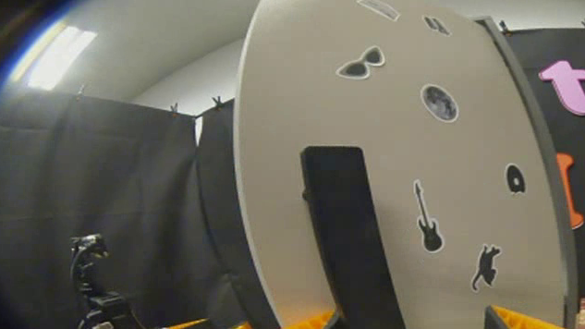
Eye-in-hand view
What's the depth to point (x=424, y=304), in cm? 13.6 cm
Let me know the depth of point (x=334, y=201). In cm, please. 12.9 cm
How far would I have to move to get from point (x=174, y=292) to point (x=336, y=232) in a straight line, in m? 0.911 m
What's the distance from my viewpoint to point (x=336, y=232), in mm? 125 mm
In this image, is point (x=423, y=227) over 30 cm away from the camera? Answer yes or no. no
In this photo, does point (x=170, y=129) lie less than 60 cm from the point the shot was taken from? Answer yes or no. no
